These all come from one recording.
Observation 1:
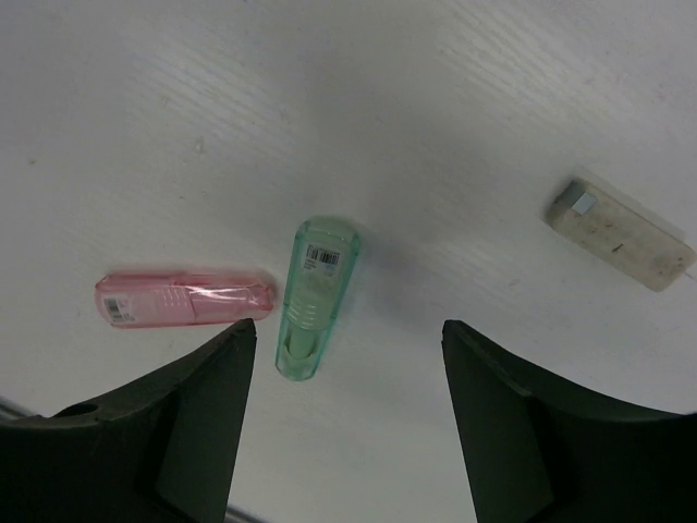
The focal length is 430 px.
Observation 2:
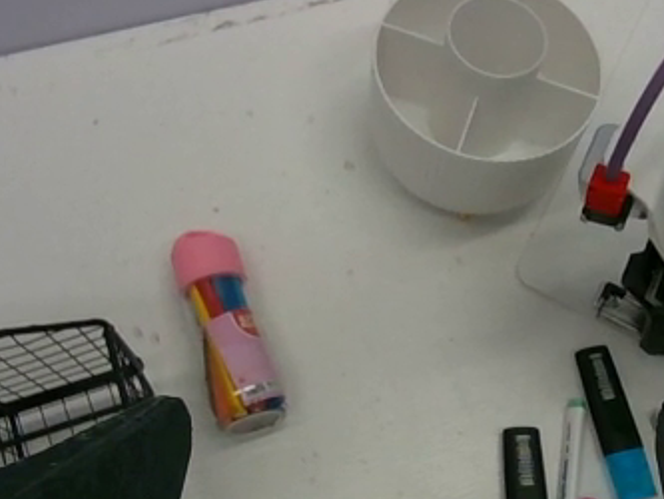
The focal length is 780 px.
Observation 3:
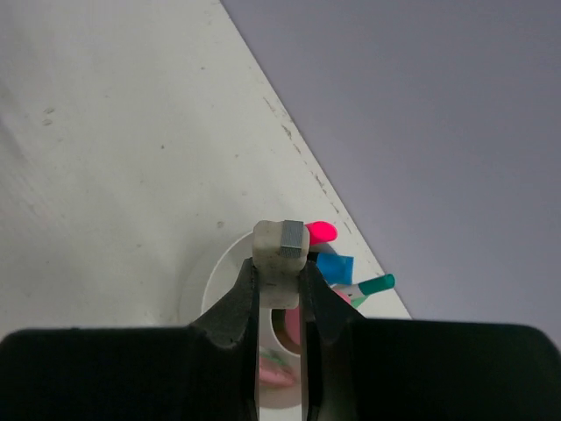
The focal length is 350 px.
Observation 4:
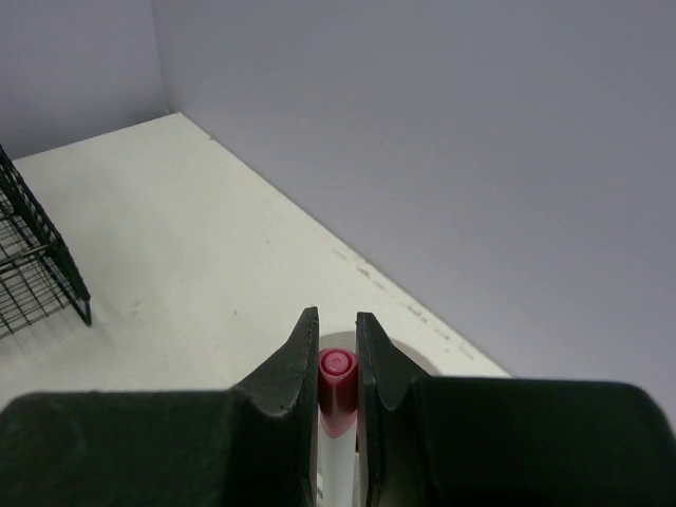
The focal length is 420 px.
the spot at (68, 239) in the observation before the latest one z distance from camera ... 291 mm
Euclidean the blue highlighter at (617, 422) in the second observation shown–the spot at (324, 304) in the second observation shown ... 206 mm
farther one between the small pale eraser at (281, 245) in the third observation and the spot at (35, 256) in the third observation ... the spot at (35, 256) in the third observation
